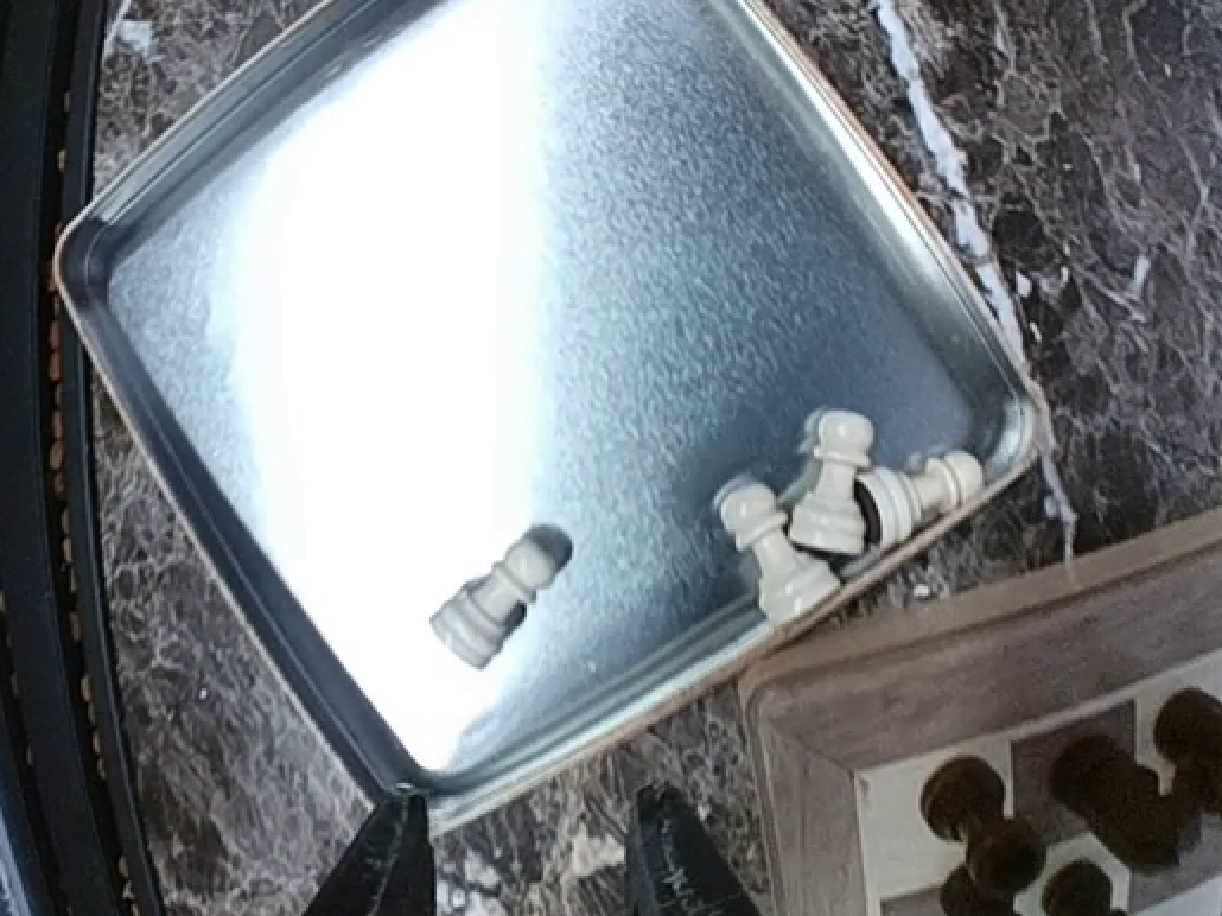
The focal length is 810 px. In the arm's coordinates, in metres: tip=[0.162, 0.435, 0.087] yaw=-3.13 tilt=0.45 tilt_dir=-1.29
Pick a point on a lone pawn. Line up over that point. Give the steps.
Lone pawn: pixel (497, 599)
Where the gripper would land: (576, 647)
Offset right in the image ≈ -0.016 m
Offset up in the image ≈ 0.013 m
Image right, in the arm's axes = (cos(yaw), sin(yaw)) = (cos(-3.13), sin(-3.13)) = (-1.000, -0.012)
Image up, in the arm's axes = (-sin(yaw), cos(yaw)) = (0.012, -1.000)
Move = offset right · image right + offset up · image up = -0.016 · (-1.000, -0.012) + 0.013 · (0.012, -1.000) = (0.016, -0.013) m
Goal = tip + move = (0.162, 0.435) + (0.016, -0.013) = (0.178, 0.422) m
Length of the move = √(0.016² + (-0.013)²) = 0.021 m
Lined up before the move (within 0.02 m)? 0.021 ≥ 0.02, so no
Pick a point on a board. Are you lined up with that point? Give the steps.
Board: pixel (867, 751)
Where the gripper would land: (576, 647)
Offset right in the image ≈ 0.059 m
Offset up in the image ≈ -0.015 m
Image right, in the arm's axes = (cos(yaw), sin(yaw)) = (cos(-3.13), sin(-3.13)) = (-1.000, -0.012)
Image up, in the arm's axes = (-sin(yaw), cos(yaw)) = (0.012, -1.000)
Move = offset right · image right + offset up · image up = 0.059 · (-1.000, -0.012) + (-0.015) · (0.012, -1.000) = (-0.059, 0.014) m
Goal = tip + move = (0.162, 0.435) + (-0.059, 0.014) = (0.103, 0.449) m
Length of the move = √((-0.059)² + 0.014²) = 0.061 m
Lined up (within 0.02 m)? 0.061 ≥ 0.02, so no
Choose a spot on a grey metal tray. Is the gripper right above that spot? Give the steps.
Grey metal tray: pixel (264, 126)
Where the gripper would land: (576, 647)
Offset right in the image ≈ -0.073 m
Offset up in the image ≈ 0.119 m
Image right, in the arm's axes = (cos(yaw), sin(yaw)) = (cos(-3.13), sin(-3.13)) = (-1.000, -0.012)
Image up, in the arm's axes = (-sin(yaw), cos(yaw)) = (0.012, -1.000)
Move = offset right · image right + offset up · image up = -0.073 · (-1.000, -0.012) + 0.119 · (0.012, -1.000) = (0.074, -0.118) m
Goal = tip + move = (0.162, 0.435) + (0.074, -0.118) = (0.236, 0.317) m
Length of the move = √(0.074² + (-0.118)²) = 0.139 m
Lined up (within 0.02 m)? 0.139 ≥ 0.02, so no
